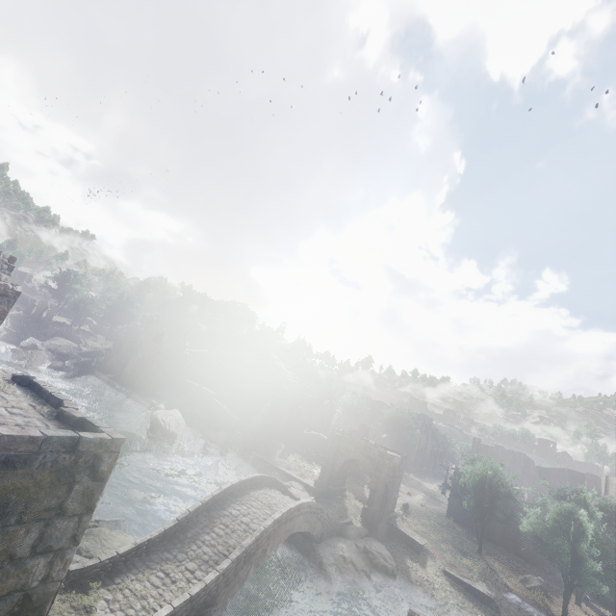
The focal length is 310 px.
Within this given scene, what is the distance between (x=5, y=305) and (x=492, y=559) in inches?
1660

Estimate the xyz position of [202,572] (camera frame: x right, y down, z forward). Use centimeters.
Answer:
(-473, 1186, 1382)

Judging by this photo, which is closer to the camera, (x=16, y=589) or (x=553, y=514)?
(x=16, y=589)

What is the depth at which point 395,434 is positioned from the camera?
69.8 metres

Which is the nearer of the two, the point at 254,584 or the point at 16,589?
the point at 16,589

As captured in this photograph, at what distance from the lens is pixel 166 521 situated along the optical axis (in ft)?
68.8

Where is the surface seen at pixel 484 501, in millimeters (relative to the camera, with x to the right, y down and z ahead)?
(17821, 19570, 31078)

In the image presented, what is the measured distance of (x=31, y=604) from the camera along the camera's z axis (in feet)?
19.0

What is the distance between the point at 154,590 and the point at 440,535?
93.8 ft

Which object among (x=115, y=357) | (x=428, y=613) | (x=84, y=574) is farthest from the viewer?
(x=115, y=357)

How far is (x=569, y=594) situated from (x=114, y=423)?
44.3 metres

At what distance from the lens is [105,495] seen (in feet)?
68.8

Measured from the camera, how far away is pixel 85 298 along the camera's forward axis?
251 ft

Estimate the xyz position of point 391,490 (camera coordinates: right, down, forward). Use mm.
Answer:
(7265, 15915, 26875)

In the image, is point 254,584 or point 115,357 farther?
point 115,357

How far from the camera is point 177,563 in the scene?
1407 cm

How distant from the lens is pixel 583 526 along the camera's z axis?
901 inches

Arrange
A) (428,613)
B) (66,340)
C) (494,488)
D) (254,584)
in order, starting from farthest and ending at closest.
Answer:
1. (66,340)
2. (494,488)
3. (428,613)
4. (254,584)

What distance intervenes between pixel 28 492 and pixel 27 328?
73505mm

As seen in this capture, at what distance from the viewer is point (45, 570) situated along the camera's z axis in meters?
5.91

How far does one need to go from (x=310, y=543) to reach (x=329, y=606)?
130 inches

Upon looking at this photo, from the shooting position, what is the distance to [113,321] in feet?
251

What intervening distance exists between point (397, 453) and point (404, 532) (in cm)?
664
